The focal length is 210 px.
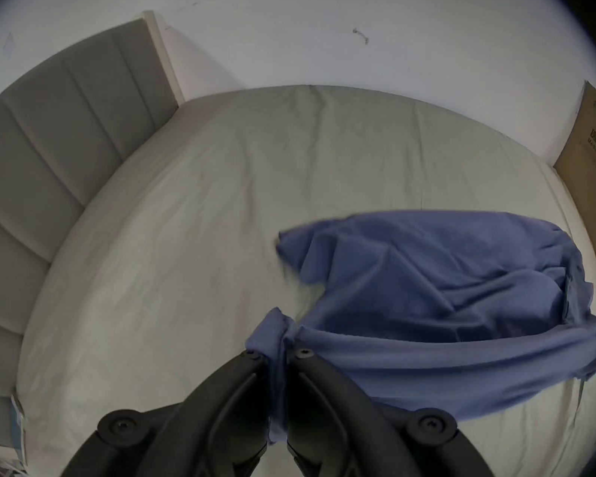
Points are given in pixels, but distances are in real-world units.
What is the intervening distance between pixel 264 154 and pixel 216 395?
1.042 feet

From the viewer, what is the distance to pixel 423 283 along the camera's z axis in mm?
178

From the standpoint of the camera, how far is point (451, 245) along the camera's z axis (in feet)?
0.673

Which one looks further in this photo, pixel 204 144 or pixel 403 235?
pixel 204 144

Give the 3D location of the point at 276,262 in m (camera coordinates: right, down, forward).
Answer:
(-0.021, 0.024, 0.208)

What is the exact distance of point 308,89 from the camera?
19.53 inches

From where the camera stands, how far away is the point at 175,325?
0.172 metres

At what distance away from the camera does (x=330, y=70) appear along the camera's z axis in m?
0.489

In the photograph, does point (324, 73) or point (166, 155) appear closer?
point (166, 155)

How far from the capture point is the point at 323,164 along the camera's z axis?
29.1cm

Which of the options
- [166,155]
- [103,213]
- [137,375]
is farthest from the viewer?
[166,155]

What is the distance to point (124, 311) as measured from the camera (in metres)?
0.178

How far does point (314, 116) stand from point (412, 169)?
22.1 centimetres

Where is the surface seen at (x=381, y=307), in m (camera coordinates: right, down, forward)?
(0.076, 0.061, 0.178)

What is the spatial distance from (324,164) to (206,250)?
0.195 m

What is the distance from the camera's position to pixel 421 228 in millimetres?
212

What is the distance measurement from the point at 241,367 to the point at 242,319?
10.6 centimetres

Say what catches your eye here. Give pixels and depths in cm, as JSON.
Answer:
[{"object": "bed", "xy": [187, 237], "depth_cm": 23.1}, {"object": "blue shirt", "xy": [441, 277], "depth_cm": 18.8}]
